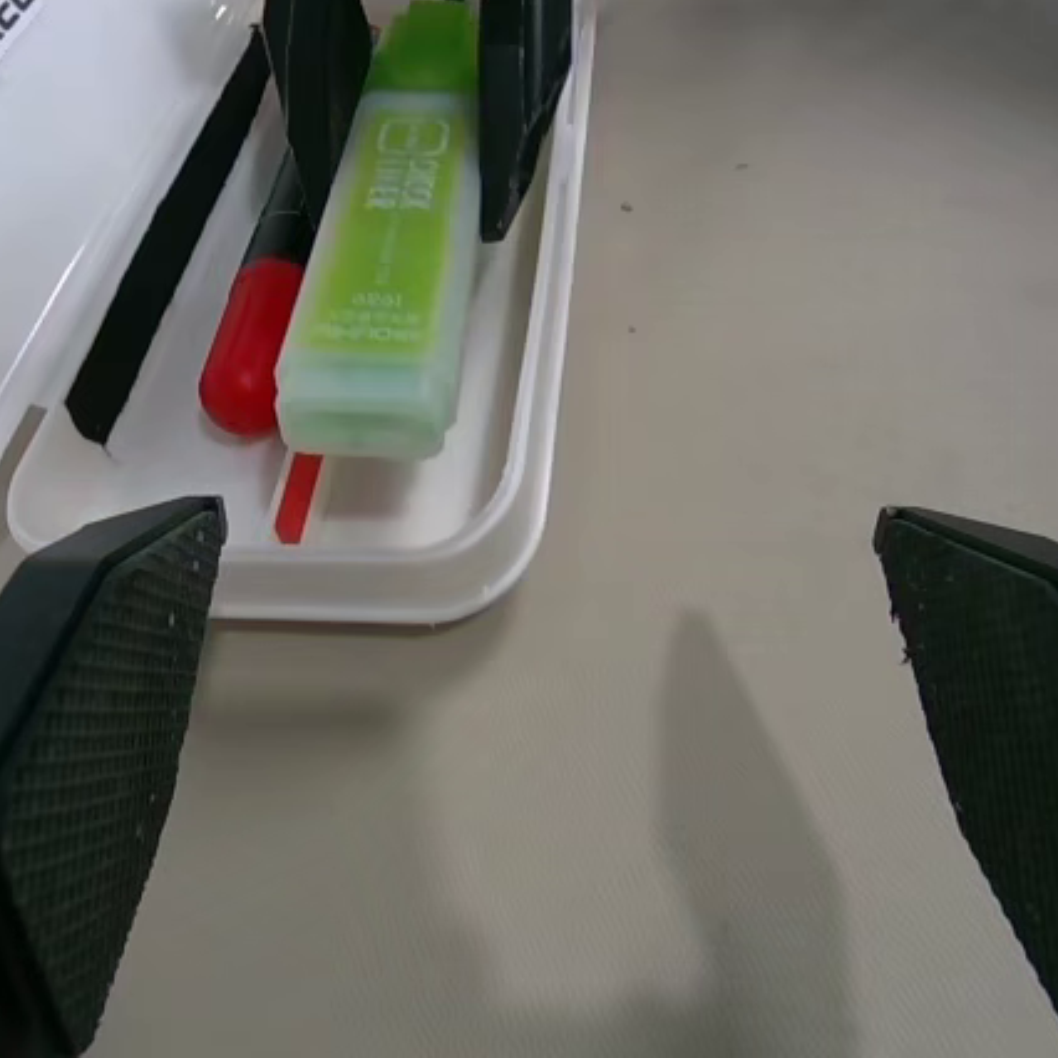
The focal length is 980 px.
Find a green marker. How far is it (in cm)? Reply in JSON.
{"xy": [381, 276], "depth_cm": 14.9}
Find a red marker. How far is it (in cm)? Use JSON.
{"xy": [252, 334], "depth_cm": 16.9}
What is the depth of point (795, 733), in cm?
12.9
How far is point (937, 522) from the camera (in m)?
0.094
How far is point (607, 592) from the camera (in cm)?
14.6
